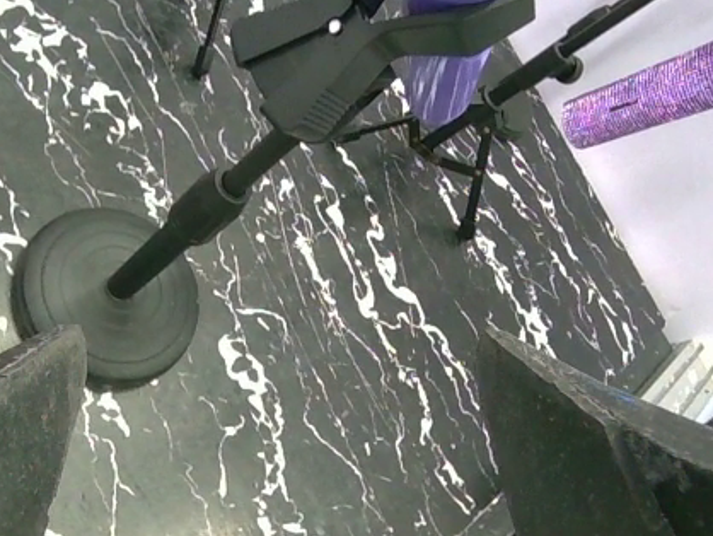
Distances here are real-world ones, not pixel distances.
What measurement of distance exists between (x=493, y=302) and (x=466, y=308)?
4.1 cm

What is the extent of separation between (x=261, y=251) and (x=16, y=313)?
0.177 metres

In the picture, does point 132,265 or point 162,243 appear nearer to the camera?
point 162,243

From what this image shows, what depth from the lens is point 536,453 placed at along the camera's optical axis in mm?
119

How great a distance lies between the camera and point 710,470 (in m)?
0.076

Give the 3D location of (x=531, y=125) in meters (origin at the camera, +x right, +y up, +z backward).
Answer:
(0.202, 0.166, -0.800)

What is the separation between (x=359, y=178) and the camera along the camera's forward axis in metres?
0.569

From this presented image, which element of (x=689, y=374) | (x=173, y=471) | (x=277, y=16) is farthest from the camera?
(x=689, y=374)

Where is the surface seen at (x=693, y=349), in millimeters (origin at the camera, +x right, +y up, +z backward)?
(401, -97, -841)

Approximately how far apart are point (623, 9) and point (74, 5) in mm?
390

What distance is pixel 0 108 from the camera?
0.382 meters

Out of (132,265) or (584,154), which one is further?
(584,154)

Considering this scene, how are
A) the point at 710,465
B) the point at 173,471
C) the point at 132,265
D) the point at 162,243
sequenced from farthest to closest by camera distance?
the point at 173,471, the point at 132,265, the point at 162,243, the point at 710,465

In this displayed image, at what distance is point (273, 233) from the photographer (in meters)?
0.486

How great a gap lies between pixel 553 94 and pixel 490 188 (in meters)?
0.232

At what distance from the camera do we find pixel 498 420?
138 millimetres

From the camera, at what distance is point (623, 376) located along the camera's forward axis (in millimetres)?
733

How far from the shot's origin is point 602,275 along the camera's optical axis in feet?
2.546

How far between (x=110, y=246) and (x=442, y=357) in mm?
288

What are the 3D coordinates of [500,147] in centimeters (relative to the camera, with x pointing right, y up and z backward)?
(15.3, 12.9, -73.5)

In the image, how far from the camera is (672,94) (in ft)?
1.405

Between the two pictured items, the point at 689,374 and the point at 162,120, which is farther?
the point at 689,374

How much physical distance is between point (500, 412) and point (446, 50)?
3.98 inches
